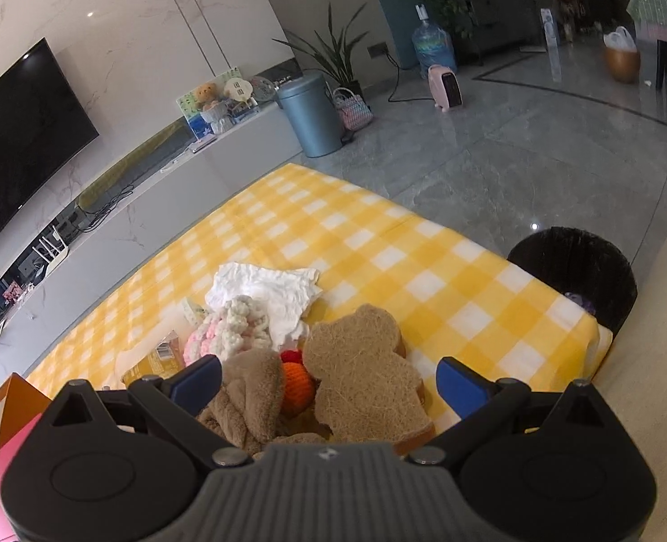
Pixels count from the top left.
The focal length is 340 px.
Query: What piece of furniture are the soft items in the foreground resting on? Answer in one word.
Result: Table
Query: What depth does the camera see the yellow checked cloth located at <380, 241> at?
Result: about 363 mm
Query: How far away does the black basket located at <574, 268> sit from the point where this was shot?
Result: about 478 mm
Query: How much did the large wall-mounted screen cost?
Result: The photo can't show that.
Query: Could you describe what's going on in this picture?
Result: A black gripper with blue pads reaches over a table with a yellow and white checked covering, where several soft items and a crumpled white piece of material are gathered. Behind it is a room with a shiny grey floor, a wall-mounted screen above a long low ledge, and a potted plant. A black-lined bin stands beside the table.
